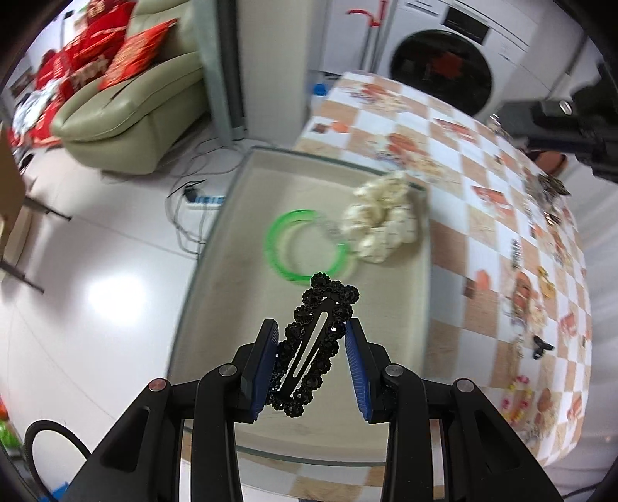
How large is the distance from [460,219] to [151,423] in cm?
36.4

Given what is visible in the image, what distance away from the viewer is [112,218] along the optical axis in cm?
82.2

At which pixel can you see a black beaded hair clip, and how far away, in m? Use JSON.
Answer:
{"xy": [315, 348], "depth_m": 0.112}

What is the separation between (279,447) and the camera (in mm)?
156

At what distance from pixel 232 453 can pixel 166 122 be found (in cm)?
97.8

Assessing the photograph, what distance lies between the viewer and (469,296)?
0.241 meters

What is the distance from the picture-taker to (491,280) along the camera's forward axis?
0.253 m

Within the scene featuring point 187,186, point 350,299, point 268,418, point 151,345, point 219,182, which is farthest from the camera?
point 219,182

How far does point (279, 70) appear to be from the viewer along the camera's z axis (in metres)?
0.677

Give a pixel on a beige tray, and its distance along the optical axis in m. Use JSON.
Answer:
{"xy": [247, 239], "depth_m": 0.235}

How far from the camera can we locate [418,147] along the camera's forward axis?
0.327 meters

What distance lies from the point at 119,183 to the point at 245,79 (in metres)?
0.825

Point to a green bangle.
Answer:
(272,247)

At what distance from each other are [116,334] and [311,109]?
1.282 metres

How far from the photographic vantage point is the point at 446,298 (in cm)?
23.8

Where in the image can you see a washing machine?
(444,66)

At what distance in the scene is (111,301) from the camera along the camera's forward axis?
70.2 cm

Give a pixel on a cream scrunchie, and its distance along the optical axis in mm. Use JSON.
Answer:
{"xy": [381, 220], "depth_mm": 238}

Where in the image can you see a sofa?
(131, 112)

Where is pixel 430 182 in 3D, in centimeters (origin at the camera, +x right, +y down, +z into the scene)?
(17.3, -11.8, 30.1)

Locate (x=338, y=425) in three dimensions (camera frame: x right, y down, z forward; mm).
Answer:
(24, 146, 177)

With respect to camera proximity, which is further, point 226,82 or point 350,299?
point 226,82
